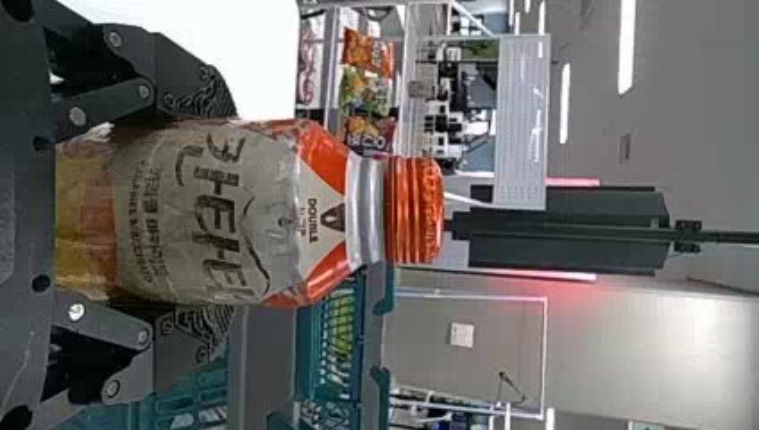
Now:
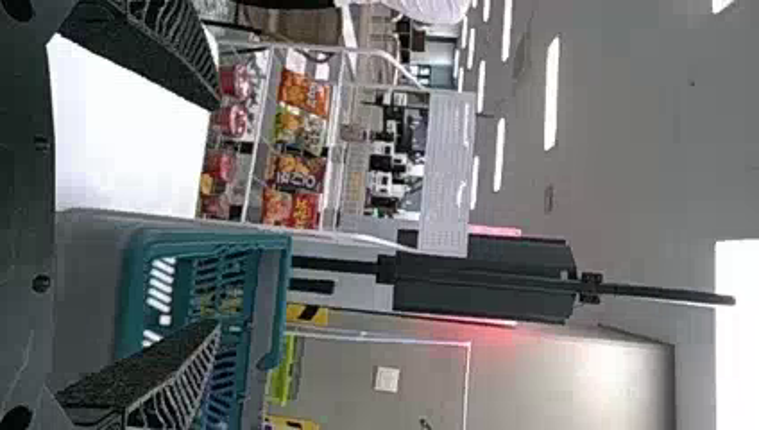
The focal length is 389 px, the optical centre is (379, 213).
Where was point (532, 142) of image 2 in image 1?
[603, 87]
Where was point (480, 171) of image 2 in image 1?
[544, 123]
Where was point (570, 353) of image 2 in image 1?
[658, 307]
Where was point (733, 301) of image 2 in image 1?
out of view
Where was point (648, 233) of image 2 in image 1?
[753, 176]
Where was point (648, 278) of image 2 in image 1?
[752, 226]
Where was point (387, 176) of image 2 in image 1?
[443, 136]
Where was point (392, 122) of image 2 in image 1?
[446, 80]
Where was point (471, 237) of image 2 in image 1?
[549, 189]
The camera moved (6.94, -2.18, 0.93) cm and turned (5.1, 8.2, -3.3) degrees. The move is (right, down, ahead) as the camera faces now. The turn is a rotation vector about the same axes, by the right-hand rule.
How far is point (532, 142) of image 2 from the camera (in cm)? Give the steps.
In image 1: (603, 87)
Lens distortion: small
Without the rotation = (603, 87) rotated by (-5.1, -8.2, 3.3) degrees = (535, 142)
Shift in x = 535 - 532 = 3 px, too small to triangulate
Estimated depth ≈ 485.3 cm
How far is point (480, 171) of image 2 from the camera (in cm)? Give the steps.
In image 1: (544, 123)
Lens distortion: small
Without the rotation = (544, 123) rotated by (-5.1, -8.2, 3.3) degrees = (483, 170)
Shift in x = 483 - 480 = 3 px, too small to triangulate
Estimated depth ≈ 723.5 cm
